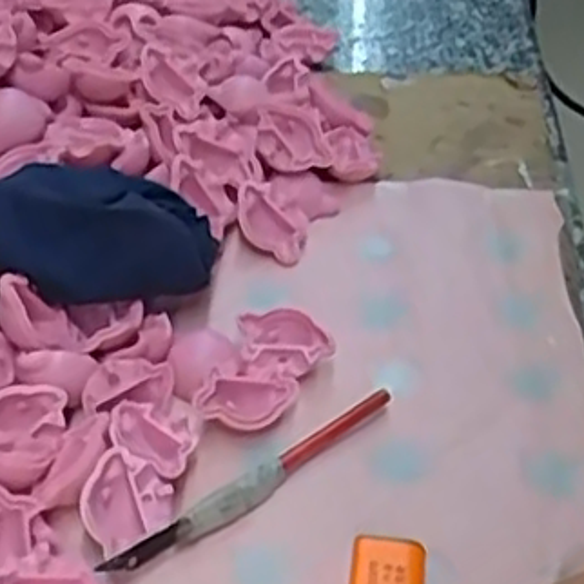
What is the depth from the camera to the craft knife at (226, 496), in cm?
35.4
